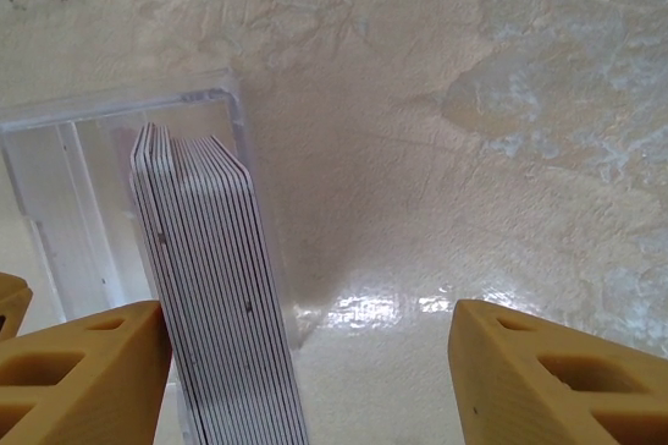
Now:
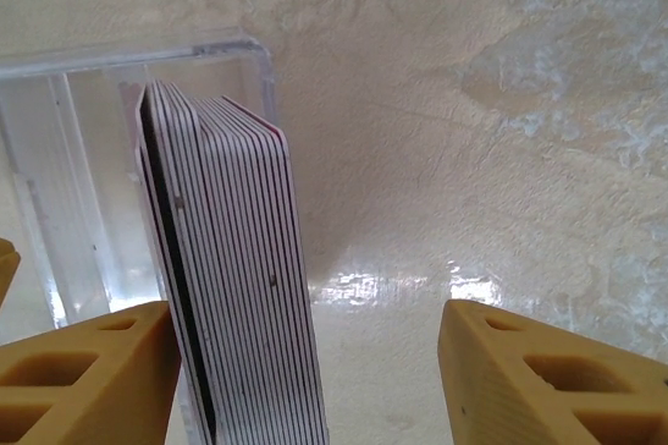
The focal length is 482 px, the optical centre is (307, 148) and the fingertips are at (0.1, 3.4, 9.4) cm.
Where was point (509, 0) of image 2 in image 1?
[480, 29]
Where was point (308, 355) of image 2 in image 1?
[284, 372]
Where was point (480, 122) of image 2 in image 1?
[462, 146]
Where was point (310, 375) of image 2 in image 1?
[288, 389]
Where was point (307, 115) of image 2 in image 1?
[297, 147]
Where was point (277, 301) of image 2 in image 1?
[254, 325]
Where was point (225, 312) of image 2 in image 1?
[207, 337]
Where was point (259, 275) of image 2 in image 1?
[236, 302]
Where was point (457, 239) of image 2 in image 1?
[449, 259]
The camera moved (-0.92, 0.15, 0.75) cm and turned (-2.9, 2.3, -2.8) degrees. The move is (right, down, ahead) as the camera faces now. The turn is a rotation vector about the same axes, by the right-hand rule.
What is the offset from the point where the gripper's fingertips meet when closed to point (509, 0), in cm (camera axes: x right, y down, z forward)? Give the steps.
In image 1: (480, 29)
Lens distortion: small
With the camera's turn undone = (480, 29) rotated by (2.9, -2.3, 2.8) degrees = (467, 13)
Parallax in x = 467 - 509 = -42 px
Pixels from centre = 467 - 307 = 160 px
Depth = (focal length * move right - pixels from centre * move ahead) / parallax = (482 * (-0.92) - 160 * 0.75) / (-42) = (-443.44 - 120) / (-42) = -563.44 / (-42) = 13.4 cm
Right of the camera = (x - centre x) * depth / focal length = (509 - 307) * 13.4 / 482 = 5.6 cm
Down from the camera = (y - centre y) * depth / focal length = (0 - 148) * 13.4 / 482 = -4.1 cm
From the fingertips = (right, down, depth) - fingertips = (5.6, -4.1, 13.4) - (0.1, 3.4, 9.4) = (5.5, -7.5, 4.0) cm
Between the fingers? no
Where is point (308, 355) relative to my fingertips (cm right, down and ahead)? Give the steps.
In image 1: (284, 372)
Lens distortion: small
With the camera's turn undone = (284, 372) rotated by (2.9, -2.3, 2.8) degrees = (255, 342)
Parallax in x = 255 - 308 = -53 px
Pixels from centre = 255 - 307 = -52 px
Depth = (focal length * move right - pixels from centre * move ahead) / parallax = (482 * (-0.92) - (-52) * 0.75) / (-53) = (-443.44 - (-39)) / (-53) = -404.44 / (-53) = 7.6 cm
Right of the camera = (x - centre x) * depth / focal length = (308 - 307) * 7.6 / 482 = 0.0 cm
Down from the camera = (y - centre y) * depth / focal length = (355 - 148) * 7.6 / 482 = 3.3 cm
From the fingertips = (right, down, depth) - fingertips = (0.0, 3.3, 7.6) - (0.1, 3.4, 9.4) = (-0.1, -0.1, -1.8) cm
Between the fingers? yes
